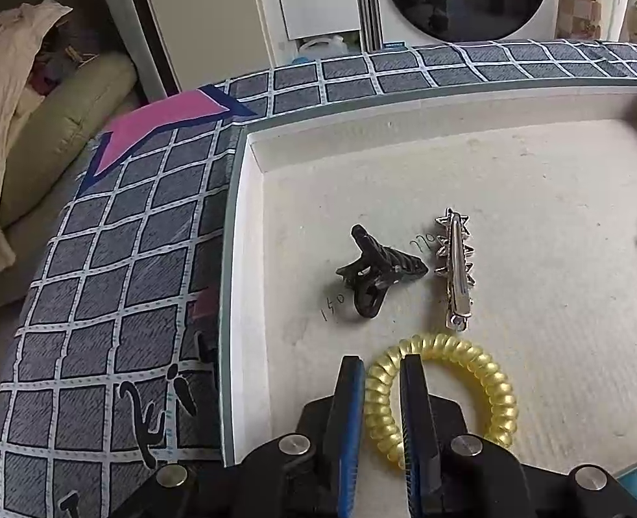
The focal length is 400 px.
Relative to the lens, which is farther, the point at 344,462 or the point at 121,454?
the point at 121,454

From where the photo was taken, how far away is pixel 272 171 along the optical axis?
24.0 cm

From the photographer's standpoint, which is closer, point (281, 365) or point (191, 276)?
point (281, 365)

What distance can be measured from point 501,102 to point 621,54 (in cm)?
23.5

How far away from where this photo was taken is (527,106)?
21.7 cm

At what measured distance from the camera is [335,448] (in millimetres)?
80

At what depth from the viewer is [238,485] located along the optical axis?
0.069 metres

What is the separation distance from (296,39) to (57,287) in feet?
3.773

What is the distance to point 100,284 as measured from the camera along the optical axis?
0.224 meters

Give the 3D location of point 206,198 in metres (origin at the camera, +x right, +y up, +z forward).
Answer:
(-0.071, 0.038, 0.245)

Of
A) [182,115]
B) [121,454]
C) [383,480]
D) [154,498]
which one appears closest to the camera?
[154,498]

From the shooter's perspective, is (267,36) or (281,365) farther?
(267,36)

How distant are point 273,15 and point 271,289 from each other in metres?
1.036

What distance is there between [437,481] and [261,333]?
0.110 meters

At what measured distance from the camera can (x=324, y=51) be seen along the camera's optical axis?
116.1cm

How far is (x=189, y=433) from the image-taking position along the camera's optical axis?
150mm

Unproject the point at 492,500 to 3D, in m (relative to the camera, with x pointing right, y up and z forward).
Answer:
(0.029, -0.044, 0.057)

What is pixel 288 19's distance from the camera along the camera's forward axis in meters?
1.080

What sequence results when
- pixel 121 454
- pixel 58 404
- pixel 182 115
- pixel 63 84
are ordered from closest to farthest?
pixel 121 454 < pixel 58 404 < pixel 182 115 < pixel 63 84

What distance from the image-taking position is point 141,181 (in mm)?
283

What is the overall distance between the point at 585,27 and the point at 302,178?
1.382 metres

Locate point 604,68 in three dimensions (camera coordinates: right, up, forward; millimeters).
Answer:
(260, 185, 274)

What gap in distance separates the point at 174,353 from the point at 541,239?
183 millimetres
